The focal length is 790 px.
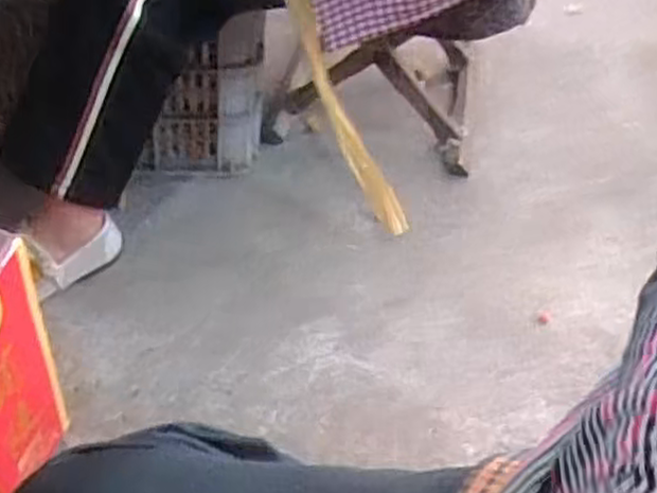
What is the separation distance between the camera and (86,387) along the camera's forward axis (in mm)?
832

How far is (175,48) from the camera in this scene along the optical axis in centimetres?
80.3

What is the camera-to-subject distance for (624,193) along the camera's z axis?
3.632ft

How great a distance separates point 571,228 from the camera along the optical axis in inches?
41.77

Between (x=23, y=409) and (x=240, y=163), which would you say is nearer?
(x=23, y=409)

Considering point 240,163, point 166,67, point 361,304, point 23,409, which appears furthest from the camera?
point 240,163

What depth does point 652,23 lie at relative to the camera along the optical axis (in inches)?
49.97

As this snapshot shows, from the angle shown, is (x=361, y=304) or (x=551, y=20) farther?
(x=551, y=20)

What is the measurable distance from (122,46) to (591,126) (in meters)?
0.726

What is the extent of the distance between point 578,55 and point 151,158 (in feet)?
2.147

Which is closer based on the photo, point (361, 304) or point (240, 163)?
point (361, 304)

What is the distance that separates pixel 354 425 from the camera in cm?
85.5

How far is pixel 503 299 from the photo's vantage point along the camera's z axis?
980mm

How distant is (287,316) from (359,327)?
8.6 cm

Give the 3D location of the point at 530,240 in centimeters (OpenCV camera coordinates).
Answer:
(25.6, -0.7, 104.1)

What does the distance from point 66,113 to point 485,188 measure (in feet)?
1.827

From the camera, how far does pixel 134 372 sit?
2.814ft

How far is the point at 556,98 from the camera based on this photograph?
118.7cm

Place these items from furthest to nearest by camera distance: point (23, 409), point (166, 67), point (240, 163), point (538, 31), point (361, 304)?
point (538, 31) > point (240, 163) > point (361, 304) > point (166, 67) > point (23, 409)

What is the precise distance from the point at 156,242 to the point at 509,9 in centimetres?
48.6

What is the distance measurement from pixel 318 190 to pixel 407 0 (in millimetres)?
338

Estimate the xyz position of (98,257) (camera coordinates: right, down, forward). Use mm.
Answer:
(-274, 13, 924)

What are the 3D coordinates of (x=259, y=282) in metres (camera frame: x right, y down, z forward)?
(-0.087, 0.045, 0.979)
